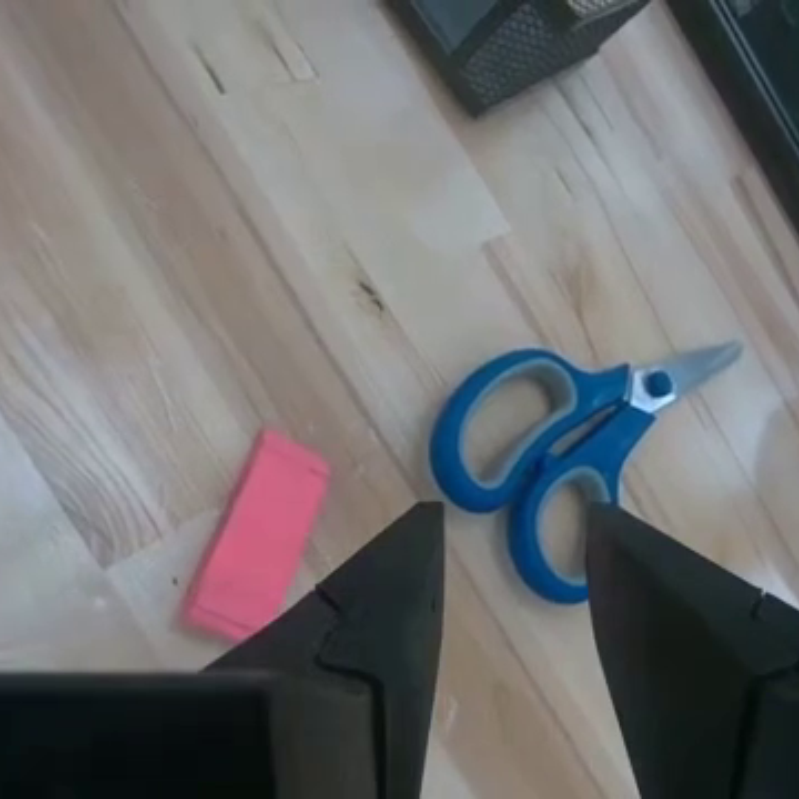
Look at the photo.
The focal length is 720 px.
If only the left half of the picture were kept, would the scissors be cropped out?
yes

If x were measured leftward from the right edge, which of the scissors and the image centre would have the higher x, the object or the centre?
the centre

